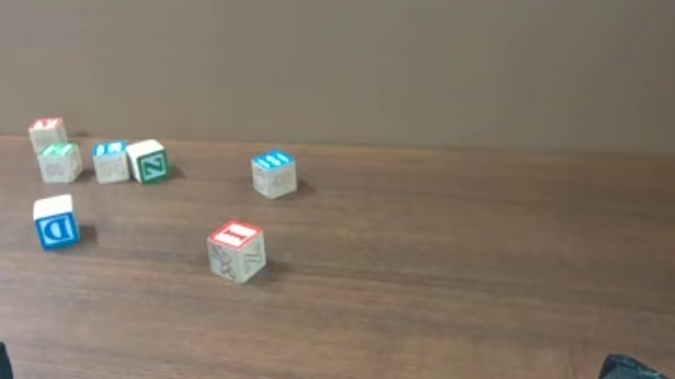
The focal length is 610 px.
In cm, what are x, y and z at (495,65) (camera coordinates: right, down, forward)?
(15.2, -12.0, 58.6)

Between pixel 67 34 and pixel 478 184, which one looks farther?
pixel 67 34

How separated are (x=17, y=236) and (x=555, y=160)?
1.623ft

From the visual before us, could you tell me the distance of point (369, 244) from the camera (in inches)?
18.61

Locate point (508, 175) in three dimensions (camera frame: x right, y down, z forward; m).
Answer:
(0.158, -0.014, 0.570)

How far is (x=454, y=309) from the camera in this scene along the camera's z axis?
403mm

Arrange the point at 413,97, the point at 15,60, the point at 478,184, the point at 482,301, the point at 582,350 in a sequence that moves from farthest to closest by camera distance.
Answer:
the point at 15,60 → the point at 413,97 → the point at 478,184 → the point at 482,301 → the point at 582,350

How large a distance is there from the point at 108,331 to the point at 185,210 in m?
0.159

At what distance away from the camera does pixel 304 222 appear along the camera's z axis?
0.507 metres

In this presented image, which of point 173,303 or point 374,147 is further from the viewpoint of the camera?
point 374,147

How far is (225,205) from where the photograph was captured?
1.748 feet

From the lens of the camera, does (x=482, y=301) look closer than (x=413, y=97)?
Yes

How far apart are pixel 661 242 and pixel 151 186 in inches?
17.15

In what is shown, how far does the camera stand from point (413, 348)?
372 mm

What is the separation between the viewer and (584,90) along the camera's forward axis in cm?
58.5

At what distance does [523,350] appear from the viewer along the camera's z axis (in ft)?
1.211

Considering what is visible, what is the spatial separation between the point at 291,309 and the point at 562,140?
1.163ft

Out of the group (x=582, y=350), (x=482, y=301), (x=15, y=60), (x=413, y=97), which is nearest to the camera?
(x=582, y=350)

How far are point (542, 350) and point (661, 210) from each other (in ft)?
0.707

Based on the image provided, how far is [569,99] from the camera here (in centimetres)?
59.2

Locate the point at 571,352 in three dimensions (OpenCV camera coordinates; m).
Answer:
(0.138, 0.095, 0.367)

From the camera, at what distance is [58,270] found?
0.451 meters

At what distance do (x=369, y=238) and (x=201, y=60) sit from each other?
28.3 centimetres
